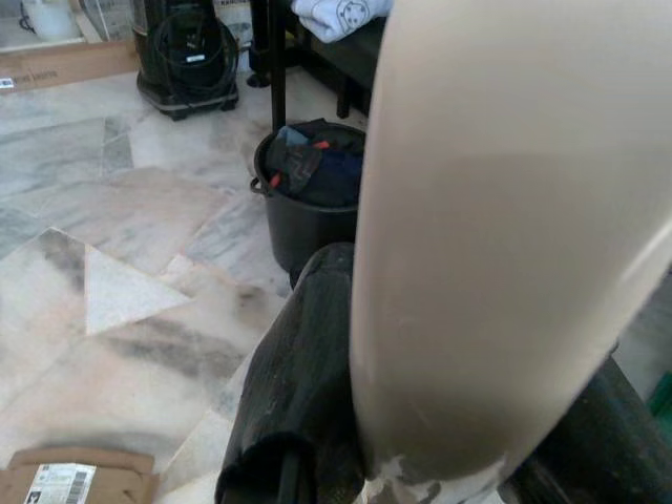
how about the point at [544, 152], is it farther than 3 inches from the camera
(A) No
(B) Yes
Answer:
(A) No
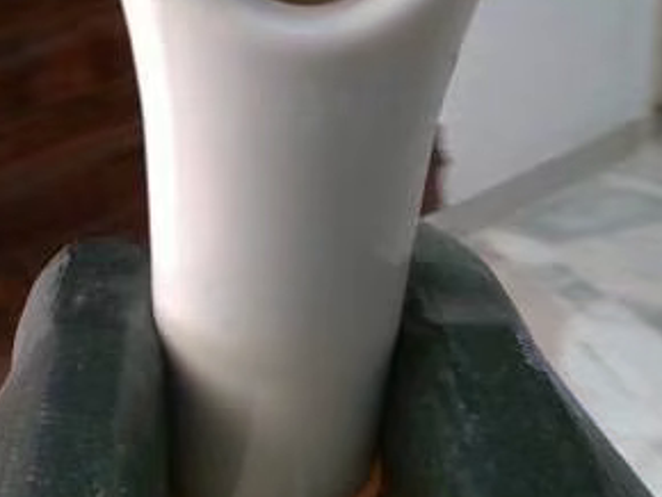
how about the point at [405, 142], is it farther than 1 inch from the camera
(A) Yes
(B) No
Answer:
(A) Yes
